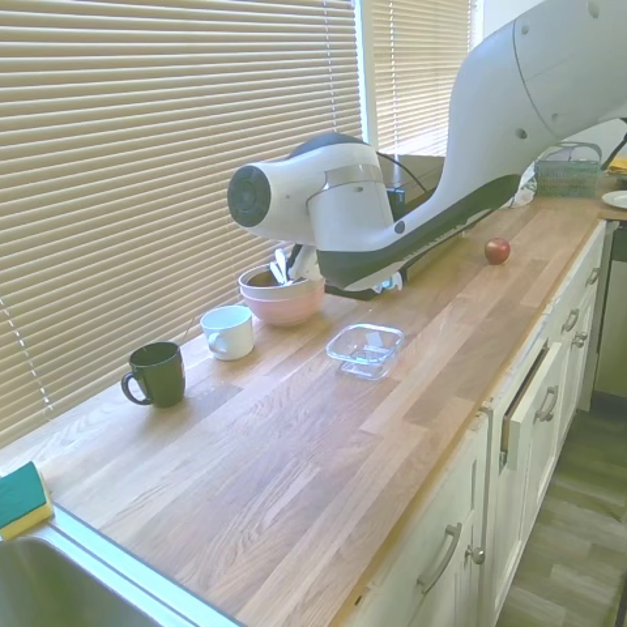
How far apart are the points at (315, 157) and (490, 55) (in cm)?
22.9
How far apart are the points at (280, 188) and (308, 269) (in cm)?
22.0
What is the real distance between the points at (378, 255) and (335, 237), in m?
0.057
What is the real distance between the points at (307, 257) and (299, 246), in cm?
2.3
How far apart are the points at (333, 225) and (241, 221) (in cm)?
11.0
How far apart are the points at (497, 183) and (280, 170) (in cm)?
24.6
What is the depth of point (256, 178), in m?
0.575
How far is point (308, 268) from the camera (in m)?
0.777
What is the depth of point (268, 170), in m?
0.574
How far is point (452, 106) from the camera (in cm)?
45.9
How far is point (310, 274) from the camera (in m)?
0.794
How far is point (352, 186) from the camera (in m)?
0.577
